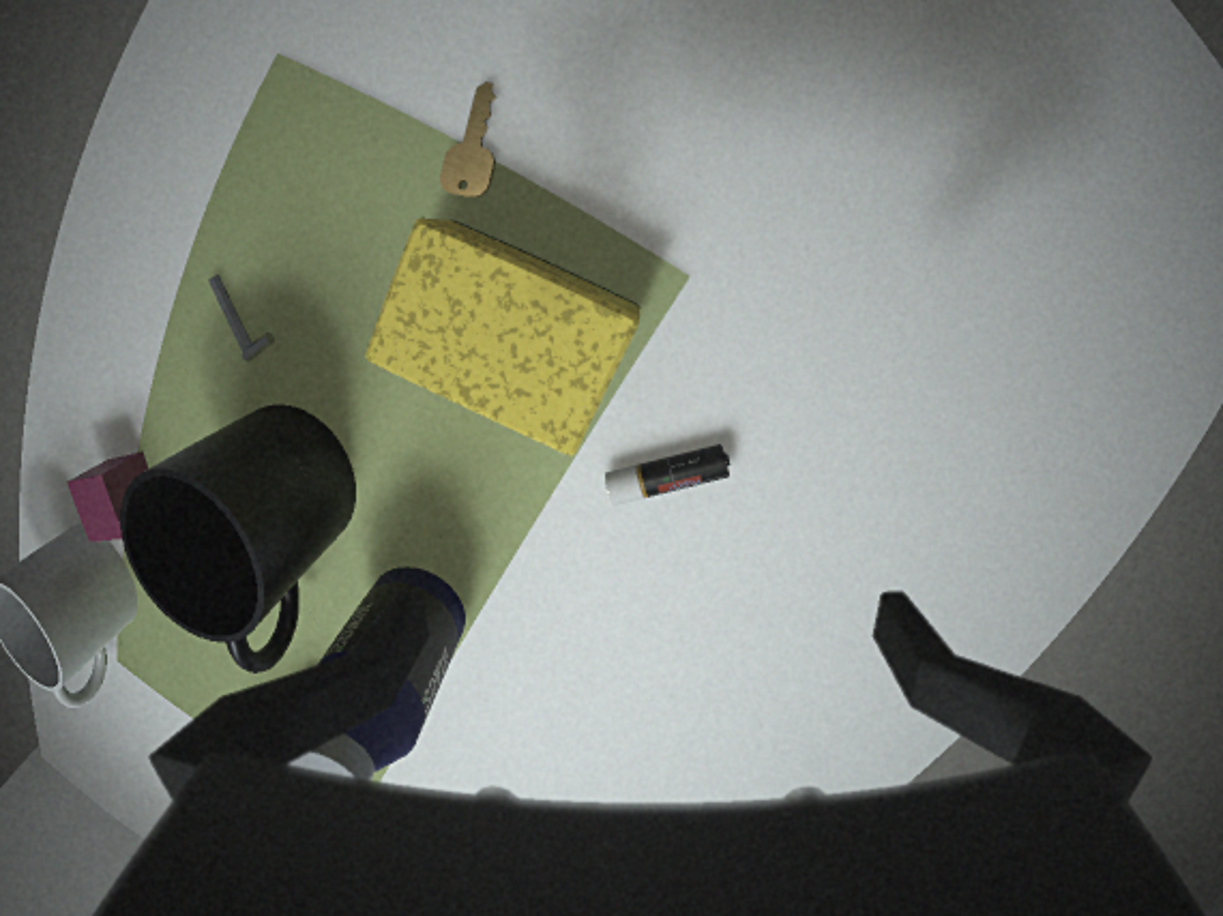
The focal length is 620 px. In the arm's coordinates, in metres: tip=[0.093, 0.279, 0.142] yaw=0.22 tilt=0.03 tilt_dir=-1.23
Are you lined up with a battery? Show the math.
Battery: at (668, 475)
Where the gripper would land: (649, 436)
Error right in the picture: about 0.008 m
Error up in the picture: about -0.012 m
Picture right, in the arm's axes = (cos(yaw), sin(yaw)) = (cos(0.22), sin(0.22)) = (0.976, 0.218)
Picture up, in the arm's axes = (-sin(yaw), cos(yaw)) = (-0.218, 0.976)
Move = error right * picture right + error up * picture up = 0.008 * (0.976, 0.218) + (-0.012) * (-0.218, 0.976) = (0.010, -0.010) m
Target = tip + move = (0.093, 0.279) + (0.010, -0.010) = (0.103, 0.269) m
Distance to move = sqrt(0.010^2 + (-0.010)^2) = 0.014 m
Lined up (within 0.02 m)? 0.014 < 0.02, so yes
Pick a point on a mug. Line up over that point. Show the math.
Mug: at (269, 503)
Where the gripper would land: (649, 436)
Error right in the picture: about -0.139 m
Error up in the picture: about -0.004 m
Picture right, in the arm's axes = (cos(yaw), sin(yaw)) = (cos(0.22), sin(0.22)) = (0.976, 0.218)
Picture up, in the arm's axes = (-sin(yaw), cos(yaw)) = (-0.218, 0.976)
Move = error right * picture right + error up * picture up = -0.139 * (0.976, 0.218) + (-0.004) * (-0.218, 0.976) = (-0.135, -0.034) m
Target = tip + move = (0.093, 0.279) + (-0.135, -0.034) = (-0.042, 0.245) m
Distance to move = sqrt((-0.135)^2 + (-0.034)^2) = 0.139 m
Lined up already (within 0.02 m)? 0.139 >= 0.02, so no
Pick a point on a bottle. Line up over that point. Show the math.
Bottle: at (419, 687)
Where the gripper would land: (649, 436)
Error right in the picture: about -0.091 m
Error up in the picture: about -0.082 m
Picture right, in the arm's axes = (cos(yaw), sin(yaw)) = (cos(0.22), sin(0.22)) = (0.976, 0.218)
Picture up, in the arm's axes = (-sin(yaw), cos(yaw)) = (-0.218, 0.976)
Move = error right * picture right + error up * picture up = -0.091 * (0.976, 0.218) + (-0.082) * (-0.218, 0.976) = (-0.071, -0.100) m
Target = tip + move = (0.093, 0.279) + (-0.071, -0.100) = (0.022, 0.179) m
Distance to move = sqrt((-0.071)^2 + (-0.100)^2) = 0.123 m
Lined up already (within 0.02 m)? 0.123 >= 0.02, so no
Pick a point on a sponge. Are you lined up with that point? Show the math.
Sponge: at (501, 331)
Where the gripper would land: (649, 436)
Error right in the picture: about -0.050 m
Error up in the picture: about 0.051 m
Picture right, in the arm's axes = (cos(yaw), sin(yaw)) = (cos(0.22), sin(0.22)) = (0.976, 0.218)
Picture up, in the arm's axes = (-sin(yaw), cos(yaw)) = (-0.218, 0.976)
Move = error right * picture right + error up * picture up = -0.050 * (0.976, 0.218) + 0.051 * (-0.218, 0.976) = (-0.060, 0.039) m
Target = tip + move = (0.093, 0.279) + (-0.060, 0.039) = (0.033, 0.318) m
Distance to move = sqrt((-0.060)^2 + 0.039^2) = 0.072 m
Lined up (within 0.02 m)? 0.072 >= 0.02, so no
